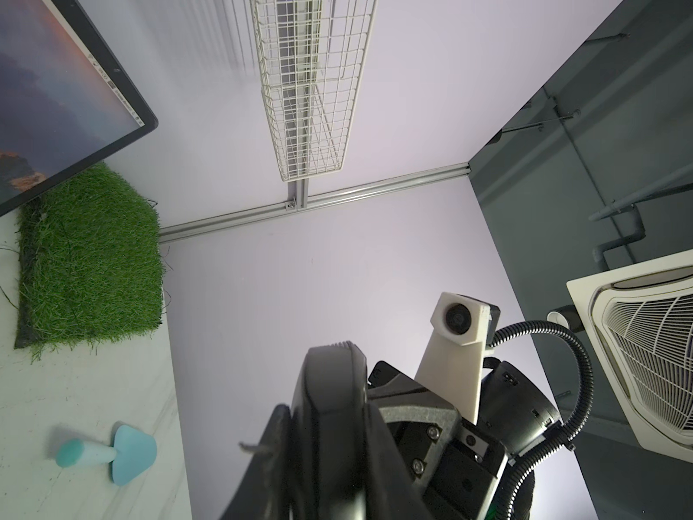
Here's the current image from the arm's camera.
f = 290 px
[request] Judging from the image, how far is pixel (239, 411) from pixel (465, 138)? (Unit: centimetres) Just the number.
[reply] 88.9
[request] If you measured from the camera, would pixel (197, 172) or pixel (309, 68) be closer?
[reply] pixel (309, 68)
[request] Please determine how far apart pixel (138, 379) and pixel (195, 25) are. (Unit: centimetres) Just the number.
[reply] 52.9
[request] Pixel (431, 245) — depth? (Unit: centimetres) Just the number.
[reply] 89.5
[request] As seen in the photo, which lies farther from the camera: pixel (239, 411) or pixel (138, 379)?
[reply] pixel (239, 411)
